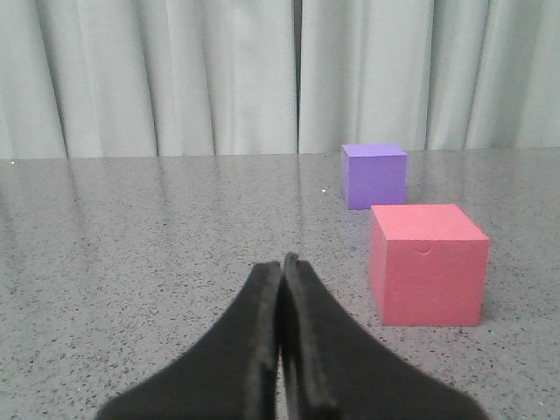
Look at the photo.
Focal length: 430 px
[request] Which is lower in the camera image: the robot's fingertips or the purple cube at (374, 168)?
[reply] the robot's fingertips
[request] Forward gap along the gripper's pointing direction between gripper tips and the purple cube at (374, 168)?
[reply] approximately 13.2 inches
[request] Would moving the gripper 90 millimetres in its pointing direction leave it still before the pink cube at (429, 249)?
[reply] yes
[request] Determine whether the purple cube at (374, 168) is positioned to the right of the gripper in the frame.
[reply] yes
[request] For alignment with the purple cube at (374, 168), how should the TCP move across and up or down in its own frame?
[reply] right: 4.1 inches; down: 2.5 inches
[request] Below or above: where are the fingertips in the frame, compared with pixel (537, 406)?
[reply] above
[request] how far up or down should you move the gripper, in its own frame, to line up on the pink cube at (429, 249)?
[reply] down: 2.0 inches
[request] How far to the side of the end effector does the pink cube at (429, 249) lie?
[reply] right: 3.6 inches
